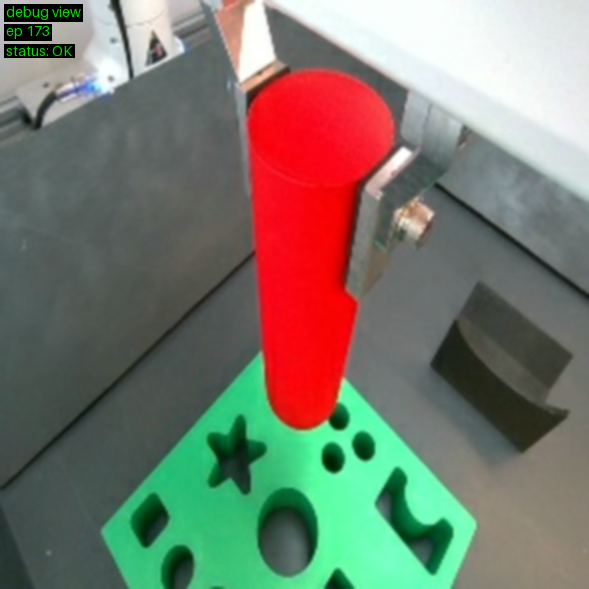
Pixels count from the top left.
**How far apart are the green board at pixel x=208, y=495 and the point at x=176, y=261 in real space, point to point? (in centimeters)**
Roughly 21.7 centimetres

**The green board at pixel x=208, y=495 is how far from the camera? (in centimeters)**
Roughly 31.2 centimetres

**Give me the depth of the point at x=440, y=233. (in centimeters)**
Roughly 54.7 centimetres

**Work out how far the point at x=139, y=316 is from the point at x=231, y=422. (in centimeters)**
Roughly 15.6 centimetres

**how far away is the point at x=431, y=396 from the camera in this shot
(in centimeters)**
Roughly 42.0 centimetres

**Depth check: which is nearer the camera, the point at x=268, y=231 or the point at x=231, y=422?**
The point at x=268, y=231

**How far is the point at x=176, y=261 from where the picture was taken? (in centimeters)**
Roughly 43.9 centimetres

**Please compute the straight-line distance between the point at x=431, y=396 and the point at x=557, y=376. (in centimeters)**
Roughly 15.3 centimetres

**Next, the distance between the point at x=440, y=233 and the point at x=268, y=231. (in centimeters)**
Roughly 48.1 centimetres

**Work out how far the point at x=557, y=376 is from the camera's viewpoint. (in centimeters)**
Roughly 42.2 centimetres

